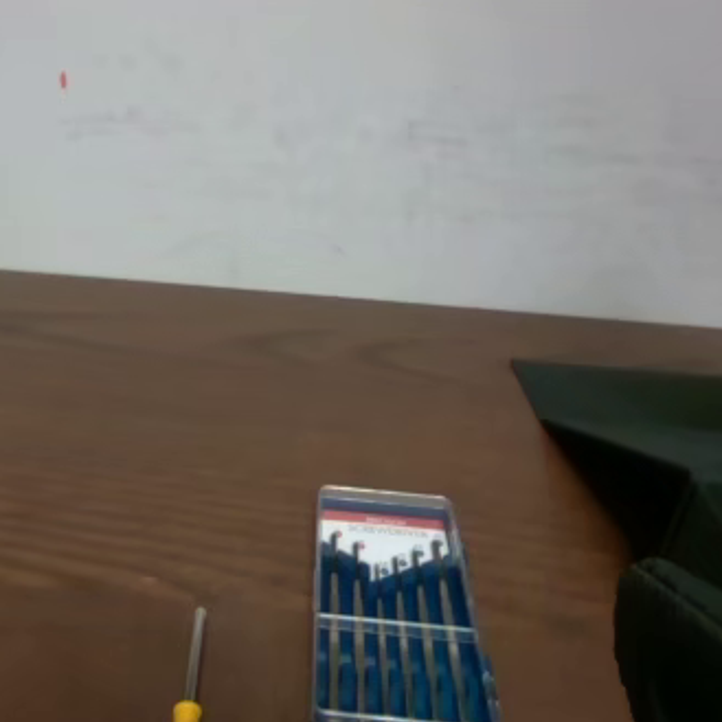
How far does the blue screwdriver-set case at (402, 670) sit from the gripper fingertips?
about 21.5 cm
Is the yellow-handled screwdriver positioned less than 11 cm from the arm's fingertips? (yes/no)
no
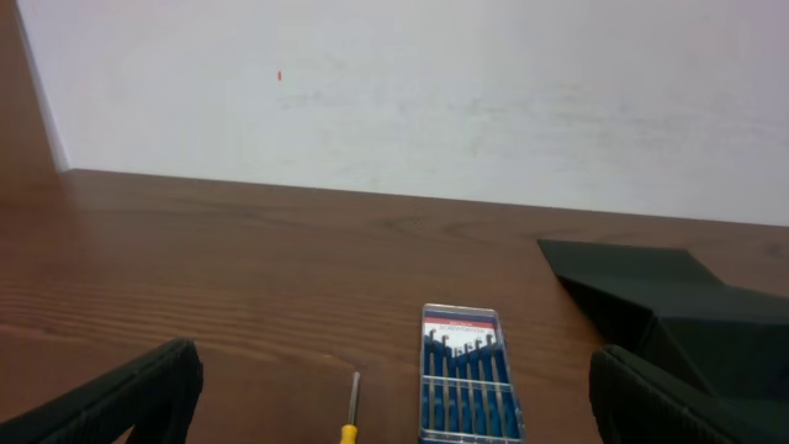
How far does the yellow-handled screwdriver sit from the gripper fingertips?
about 21.6 cm
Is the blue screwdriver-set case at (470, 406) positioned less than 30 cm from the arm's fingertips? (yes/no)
yes
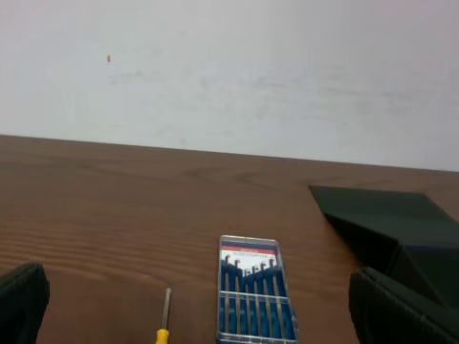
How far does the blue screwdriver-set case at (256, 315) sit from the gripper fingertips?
about 21.4 cm
